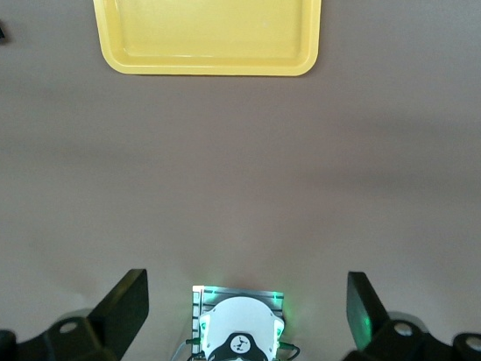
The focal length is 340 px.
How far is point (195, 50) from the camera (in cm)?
54.5
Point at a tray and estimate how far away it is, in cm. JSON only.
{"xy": [184, 9], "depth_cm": 52.1}
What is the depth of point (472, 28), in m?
0.535
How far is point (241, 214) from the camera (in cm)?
65.9
